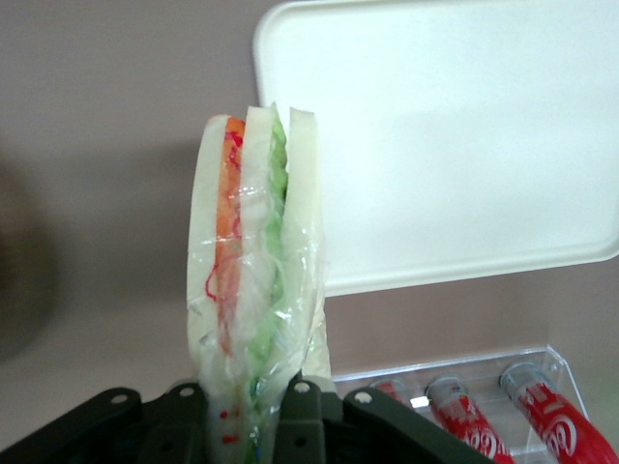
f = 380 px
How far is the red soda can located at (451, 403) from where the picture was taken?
16.9 inches
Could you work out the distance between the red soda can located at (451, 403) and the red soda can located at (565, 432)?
4.3 inches
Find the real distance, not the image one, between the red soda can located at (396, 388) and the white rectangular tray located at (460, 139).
11.7 inches
